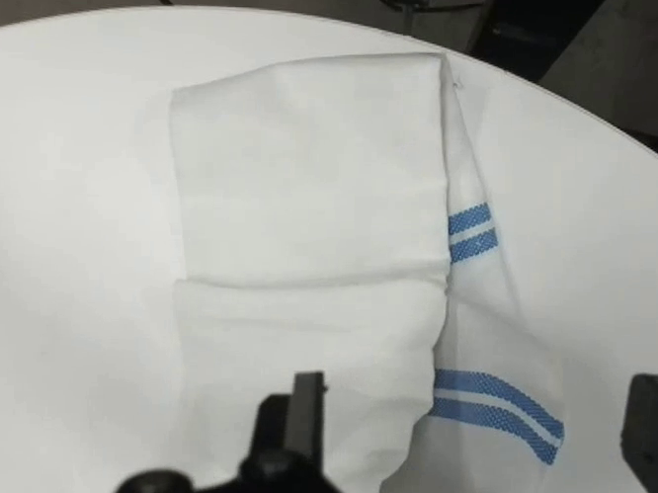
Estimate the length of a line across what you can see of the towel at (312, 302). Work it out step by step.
Real size ≈ 18.5 cm
Endpoints: (173, 303), (516, 302)
Size in the image = sqrt((516 - 173)^2 + (303 - 302)^2) = 343 px
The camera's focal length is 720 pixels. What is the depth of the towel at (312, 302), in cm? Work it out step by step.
Depth = focal length * real size / size in the image = 720 * 18.5 / 343 = 38.8 cm
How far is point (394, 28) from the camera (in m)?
1.140
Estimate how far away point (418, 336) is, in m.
0.387
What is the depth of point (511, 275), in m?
0.385
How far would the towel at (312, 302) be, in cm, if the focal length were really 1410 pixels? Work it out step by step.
Depth = focal length * real size / size in the image = 1410 * 18.5 / 343 = 76.0 cm
